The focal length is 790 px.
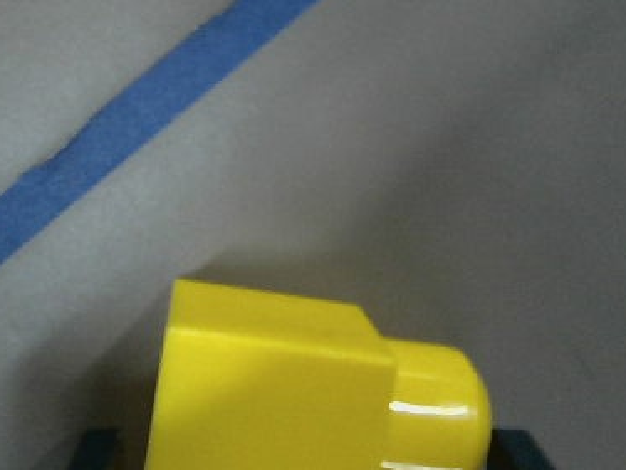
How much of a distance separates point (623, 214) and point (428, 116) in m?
0.046

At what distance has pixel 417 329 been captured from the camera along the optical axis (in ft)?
0.551

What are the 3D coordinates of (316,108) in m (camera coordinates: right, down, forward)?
(0.001, -0.025, 0.154)

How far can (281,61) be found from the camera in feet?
0.496

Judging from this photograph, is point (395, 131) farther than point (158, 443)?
Yes

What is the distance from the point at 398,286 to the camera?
0.542 feet

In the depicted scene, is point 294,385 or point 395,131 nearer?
point 294,385

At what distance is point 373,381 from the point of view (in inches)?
5.17

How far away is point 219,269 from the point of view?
0.160 metres

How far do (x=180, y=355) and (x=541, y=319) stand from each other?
3.22 inches

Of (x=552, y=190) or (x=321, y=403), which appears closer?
(x=321, y=403)

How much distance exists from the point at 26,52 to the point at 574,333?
0.414 ft

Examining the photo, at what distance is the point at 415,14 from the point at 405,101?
0.056 ft

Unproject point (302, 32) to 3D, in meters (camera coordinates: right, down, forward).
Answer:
(-0.002, -0.039, 0.150)

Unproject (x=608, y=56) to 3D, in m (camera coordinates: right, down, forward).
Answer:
(0.059, -0.036, 0.158)

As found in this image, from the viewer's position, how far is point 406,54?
0.154 meters

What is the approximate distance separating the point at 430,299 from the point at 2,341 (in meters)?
0.088

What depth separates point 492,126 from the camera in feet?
0.522

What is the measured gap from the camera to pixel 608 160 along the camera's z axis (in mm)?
164

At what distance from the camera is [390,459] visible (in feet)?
0.473
